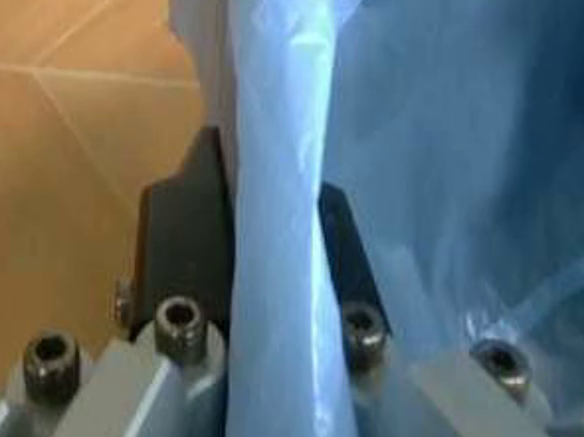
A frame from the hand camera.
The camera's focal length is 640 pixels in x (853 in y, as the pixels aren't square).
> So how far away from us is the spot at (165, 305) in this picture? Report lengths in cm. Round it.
9
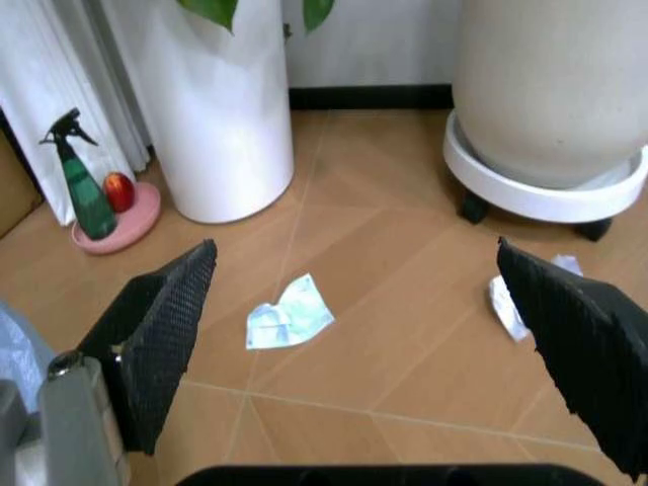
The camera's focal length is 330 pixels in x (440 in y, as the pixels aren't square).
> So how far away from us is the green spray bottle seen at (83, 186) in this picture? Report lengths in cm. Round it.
76
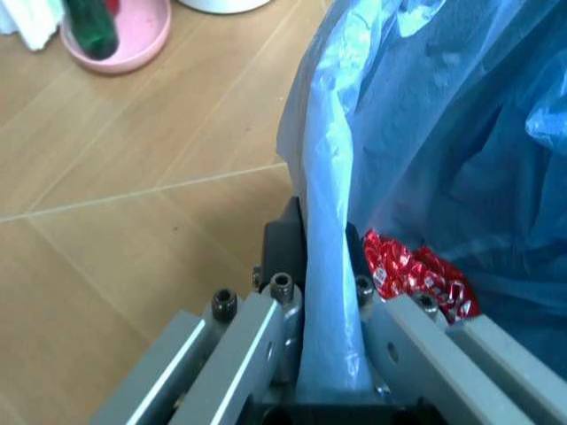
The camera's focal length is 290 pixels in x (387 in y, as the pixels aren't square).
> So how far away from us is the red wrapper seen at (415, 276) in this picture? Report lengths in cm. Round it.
24
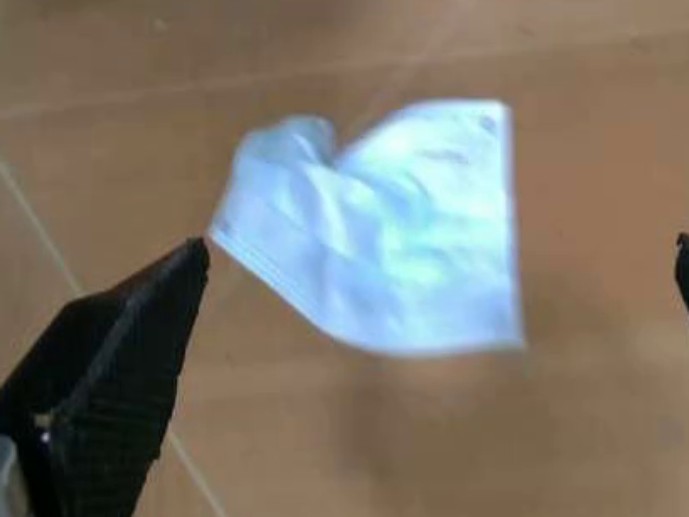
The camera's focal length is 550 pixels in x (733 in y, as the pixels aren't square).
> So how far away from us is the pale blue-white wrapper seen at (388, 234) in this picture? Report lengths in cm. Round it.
27
